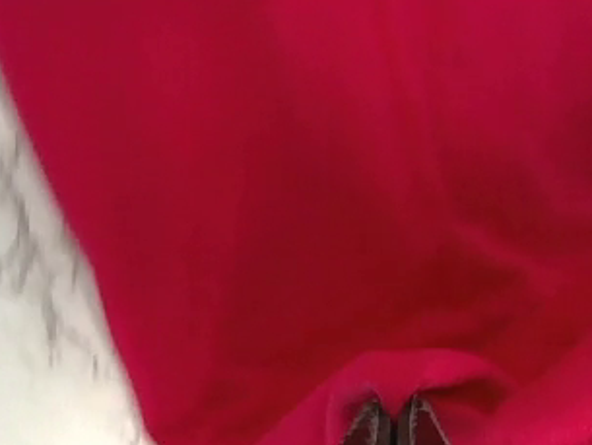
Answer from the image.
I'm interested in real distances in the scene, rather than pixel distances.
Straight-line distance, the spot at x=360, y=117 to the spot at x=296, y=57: 2.5 cm.
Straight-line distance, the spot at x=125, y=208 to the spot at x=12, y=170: 2.7 cm.
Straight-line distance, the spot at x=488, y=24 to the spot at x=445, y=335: 10.0 cm.
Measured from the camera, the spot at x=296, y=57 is 22.0 cm away.
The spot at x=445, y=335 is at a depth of 23.4 cm.
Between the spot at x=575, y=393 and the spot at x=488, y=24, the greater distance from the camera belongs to the spot at x=488, y=24.
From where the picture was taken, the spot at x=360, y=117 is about 22.8 cm away.
